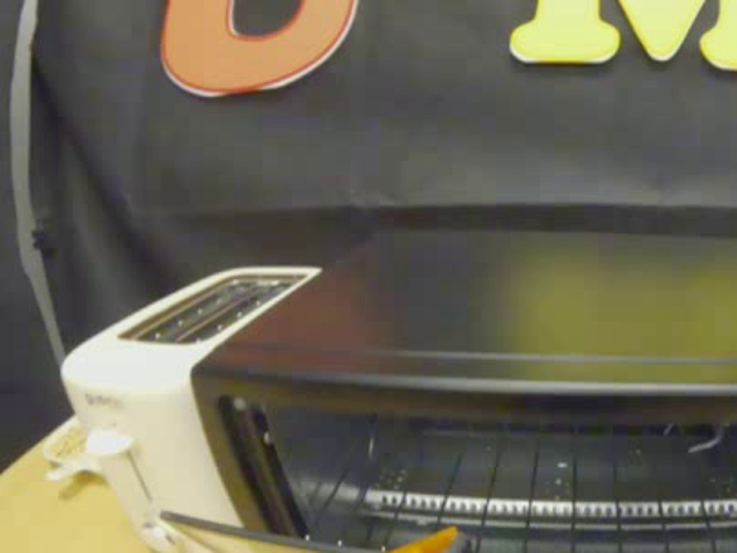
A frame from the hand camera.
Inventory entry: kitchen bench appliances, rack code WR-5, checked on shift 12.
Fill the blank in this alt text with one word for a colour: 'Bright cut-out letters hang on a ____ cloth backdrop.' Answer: black
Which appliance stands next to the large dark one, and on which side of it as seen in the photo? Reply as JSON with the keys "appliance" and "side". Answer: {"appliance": "white toaster", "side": "left"}
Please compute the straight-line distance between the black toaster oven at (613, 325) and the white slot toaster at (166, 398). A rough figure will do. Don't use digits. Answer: two hundred seventeen millimetres
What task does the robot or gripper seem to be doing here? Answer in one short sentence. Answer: It seems to be working at the front of a toaster oven, perhaps opening or closing its door.
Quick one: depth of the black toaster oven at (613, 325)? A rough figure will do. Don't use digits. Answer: two hundred sixteen millimetres
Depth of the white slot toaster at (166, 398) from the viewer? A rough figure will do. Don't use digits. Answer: two hundred eighty-seven millimetres
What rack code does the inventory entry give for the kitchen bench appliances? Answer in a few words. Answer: Rack code WR-5
